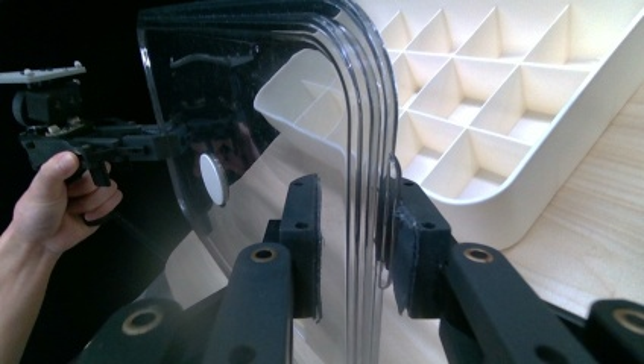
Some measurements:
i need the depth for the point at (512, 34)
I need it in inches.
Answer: 11.4 inches from the camera.
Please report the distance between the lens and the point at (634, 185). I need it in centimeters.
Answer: Close to 19.7 centimeters.
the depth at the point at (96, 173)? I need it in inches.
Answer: Somewhere near 12.3 inches.
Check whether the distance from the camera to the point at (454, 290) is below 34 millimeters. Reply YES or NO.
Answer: NO
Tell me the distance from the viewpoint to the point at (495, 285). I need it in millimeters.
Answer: It's about 61 millimeters away.
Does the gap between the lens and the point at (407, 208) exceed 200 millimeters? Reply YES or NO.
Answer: NO
